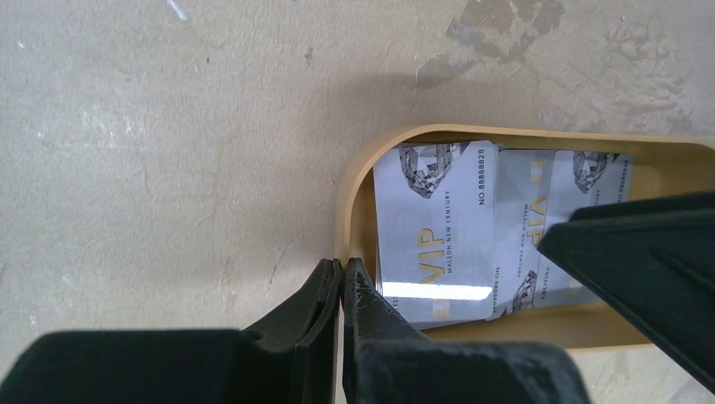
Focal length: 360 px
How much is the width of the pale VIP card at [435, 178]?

I'd say 5.2 cm.

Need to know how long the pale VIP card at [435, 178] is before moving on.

My estimate is 8.4 cm.

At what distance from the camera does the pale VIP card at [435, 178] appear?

Depth: 15.6 cm.

